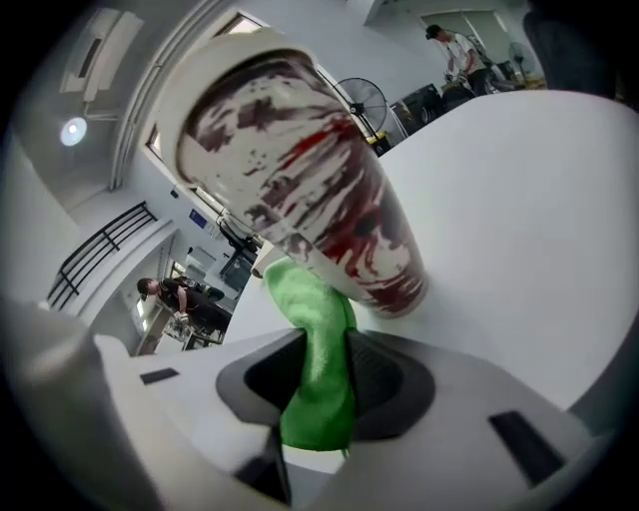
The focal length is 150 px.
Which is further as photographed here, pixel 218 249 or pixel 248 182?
pixel 218 249

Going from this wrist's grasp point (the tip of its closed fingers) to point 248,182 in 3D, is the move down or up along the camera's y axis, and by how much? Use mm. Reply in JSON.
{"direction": "up", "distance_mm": 84}

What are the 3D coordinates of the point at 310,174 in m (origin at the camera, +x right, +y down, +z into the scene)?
(-0.006, -0.033, 0.057)

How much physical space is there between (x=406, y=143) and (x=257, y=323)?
62.6cm

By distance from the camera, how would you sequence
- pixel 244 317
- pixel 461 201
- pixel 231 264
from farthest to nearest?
pixel 231 264 → pixel 244 317 → pixel 461 201

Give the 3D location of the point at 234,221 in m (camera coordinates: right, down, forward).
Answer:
(-1.812, -0.651, 2.675)

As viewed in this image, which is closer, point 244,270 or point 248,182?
point 248,182

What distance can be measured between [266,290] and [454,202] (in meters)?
0.436

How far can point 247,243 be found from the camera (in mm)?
3039

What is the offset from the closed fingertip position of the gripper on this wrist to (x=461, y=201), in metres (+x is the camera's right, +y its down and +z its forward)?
(0.174, -0.118, 0.035)

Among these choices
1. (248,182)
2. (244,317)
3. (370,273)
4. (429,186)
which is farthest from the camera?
(244,317)

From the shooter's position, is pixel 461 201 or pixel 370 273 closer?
pixel 370 273

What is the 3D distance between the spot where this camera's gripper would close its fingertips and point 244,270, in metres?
3.616

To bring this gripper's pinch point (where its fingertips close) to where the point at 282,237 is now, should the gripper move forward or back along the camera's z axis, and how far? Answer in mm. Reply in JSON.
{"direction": "back", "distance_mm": 32}

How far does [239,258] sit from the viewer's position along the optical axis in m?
3.037

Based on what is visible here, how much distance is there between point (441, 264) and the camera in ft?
0.394

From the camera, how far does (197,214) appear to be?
2.770 meters

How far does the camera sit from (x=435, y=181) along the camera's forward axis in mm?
193

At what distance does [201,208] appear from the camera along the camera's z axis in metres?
2.720

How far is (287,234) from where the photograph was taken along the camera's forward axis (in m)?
0.074

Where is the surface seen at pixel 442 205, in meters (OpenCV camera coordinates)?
(0.150, -0.063, 0.159)

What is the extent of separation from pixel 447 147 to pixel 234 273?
12.862 feet

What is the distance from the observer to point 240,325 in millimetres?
365

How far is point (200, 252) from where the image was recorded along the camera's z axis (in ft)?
10.604

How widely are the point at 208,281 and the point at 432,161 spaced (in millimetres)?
4650

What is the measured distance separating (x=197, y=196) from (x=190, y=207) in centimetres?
31.2

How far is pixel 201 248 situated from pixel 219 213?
1102 mm
